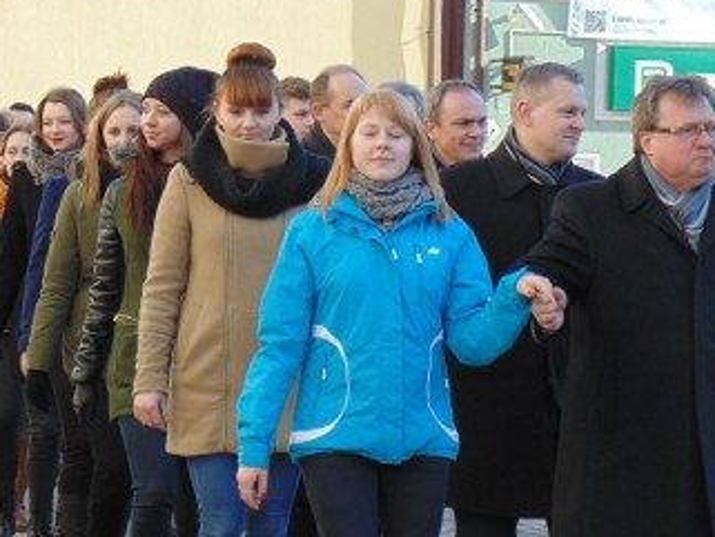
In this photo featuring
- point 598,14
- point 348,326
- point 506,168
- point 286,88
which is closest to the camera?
point 348,326

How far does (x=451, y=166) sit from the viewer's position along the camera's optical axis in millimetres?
8720

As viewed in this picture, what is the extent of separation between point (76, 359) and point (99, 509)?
621 mm

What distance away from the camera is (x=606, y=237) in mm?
7248

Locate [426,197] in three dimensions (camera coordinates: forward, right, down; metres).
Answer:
(7.33, 0.18, -0.18)

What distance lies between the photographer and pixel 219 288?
26.8 feet

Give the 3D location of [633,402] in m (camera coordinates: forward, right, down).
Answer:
(7.20, 0.70, 0.34)

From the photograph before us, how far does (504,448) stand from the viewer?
834 cm

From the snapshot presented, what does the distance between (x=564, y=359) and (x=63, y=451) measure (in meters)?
2.45

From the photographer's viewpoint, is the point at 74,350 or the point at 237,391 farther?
the point at 74,350

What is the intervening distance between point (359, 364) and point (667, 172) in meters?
0.93

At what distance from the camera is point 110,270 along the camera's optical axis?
29.3 ft

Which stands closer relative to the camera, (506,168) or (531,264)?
(531,264)

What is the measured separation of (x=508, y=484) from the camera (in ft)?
27.3

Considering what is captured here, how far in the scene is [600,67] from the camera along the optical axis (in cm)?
3312

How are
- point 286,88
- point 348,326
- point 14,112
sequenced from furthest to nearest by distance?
point 14,112 → point 286,88 → point 348,326

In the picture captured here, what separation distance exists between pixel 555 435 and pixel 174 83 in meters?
1.67

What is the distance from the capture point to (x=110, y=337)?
8.94 metres

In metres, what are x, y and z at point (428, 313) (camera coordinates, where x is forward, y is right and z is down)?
(7.24, 0.18, 0.11)

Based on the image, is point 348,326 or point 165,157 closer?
point 348,326

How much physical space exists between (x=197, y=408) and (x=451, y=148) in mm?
1428

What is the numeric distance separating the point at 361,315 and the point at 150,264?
1.29 meters

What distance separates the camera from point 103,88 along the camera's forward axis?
35.7 ft
